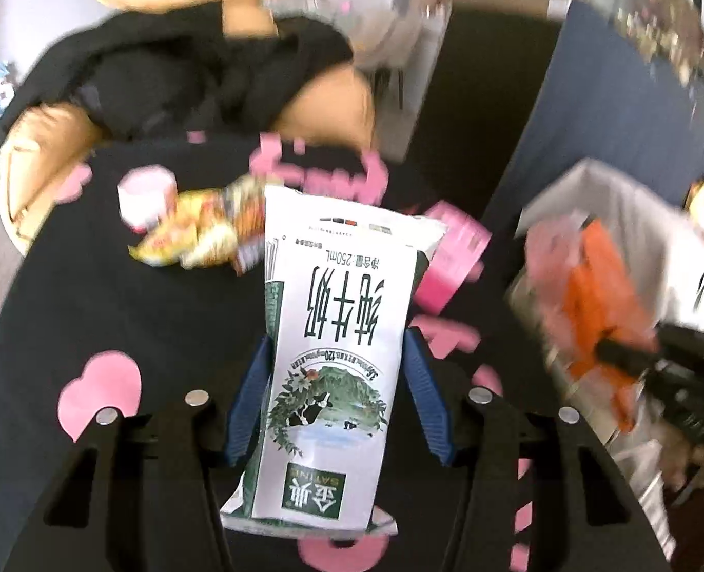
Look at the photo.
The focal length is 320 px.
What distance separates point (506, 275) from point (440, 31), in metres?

2.425

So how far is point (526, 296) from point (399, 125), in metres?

2.372

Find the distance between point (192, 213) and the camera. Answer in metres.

0.273

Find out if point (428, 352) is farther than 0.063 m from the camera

yep

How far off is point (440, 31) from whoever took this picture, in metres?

1.892

